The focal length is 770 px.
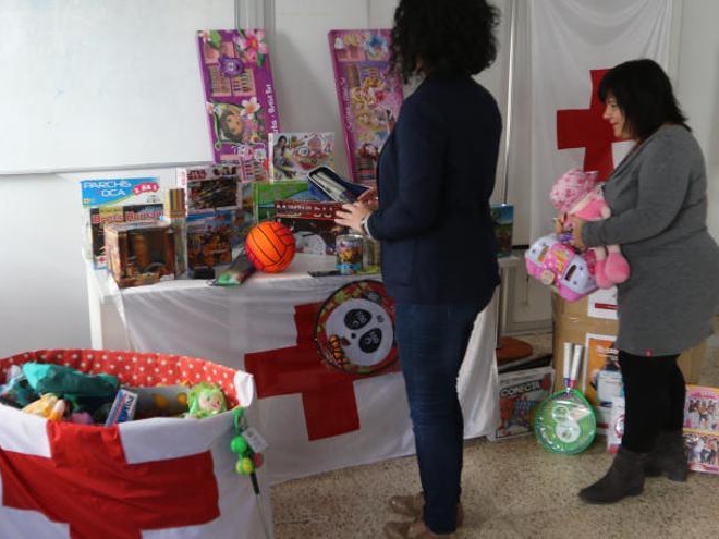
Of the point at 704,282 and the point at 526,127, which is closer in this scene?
the point at 704,282

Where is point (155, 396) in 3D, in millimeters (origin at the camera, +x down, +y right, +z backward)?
(297, -476, -1771)

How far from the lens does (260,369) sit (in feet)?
7.33

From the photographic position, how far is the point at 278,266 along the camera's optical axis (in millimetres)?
2220

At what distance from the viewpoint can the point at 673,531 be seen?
2.12m

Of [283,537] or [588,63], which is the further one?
[588,63]

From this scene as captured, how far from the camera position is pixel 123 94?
9.27 ft

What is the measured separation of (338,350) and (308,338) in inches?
3.9

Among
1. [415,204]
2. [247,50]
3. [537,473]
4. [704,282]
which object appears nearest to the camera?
[415,204]

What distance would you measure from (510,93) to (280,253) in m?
1.57

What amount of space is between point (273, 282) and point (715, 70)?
262cm

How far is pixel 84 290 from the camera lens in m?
2.96

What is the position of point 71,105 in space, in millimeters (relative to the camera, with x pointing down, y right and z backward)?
(-605, -1059, -2778)

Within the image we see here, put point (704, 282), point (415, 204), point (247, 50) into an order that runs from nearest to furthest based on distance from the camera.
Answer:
1. point (415, 204)
2. point (704, 282)
3. point (247, 50)

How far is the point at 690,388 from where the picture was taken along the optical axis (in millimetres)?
2458

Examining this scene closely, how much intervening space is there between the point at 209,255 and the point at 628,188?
3.82 ft

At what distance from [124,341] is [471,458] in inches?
45.8

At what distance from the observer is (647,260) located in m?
2.04

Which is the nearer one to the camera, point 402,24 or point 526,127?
point 402,24

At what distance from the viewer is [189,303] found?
6.94 ft

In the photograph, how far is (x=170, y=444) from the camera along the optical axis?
1.48 metres

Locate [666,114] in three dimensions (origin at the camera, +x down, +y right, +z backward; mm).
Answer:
(-399, 790, -2018)

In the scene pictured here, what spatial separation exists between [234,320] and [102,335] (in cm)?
37
